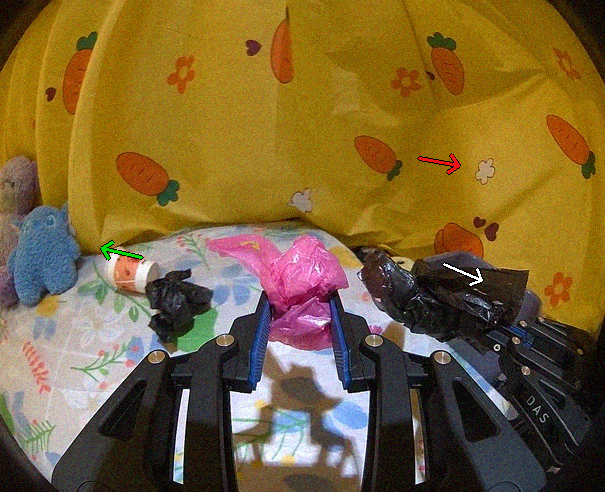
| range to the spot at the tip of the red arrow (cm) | 48.6 |
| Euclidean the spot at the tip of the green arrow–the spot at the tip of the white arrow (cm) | 56.1 |
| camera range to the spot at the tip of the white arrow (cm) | 10.5 |
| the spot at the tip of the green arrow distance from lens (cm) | 34.0 |
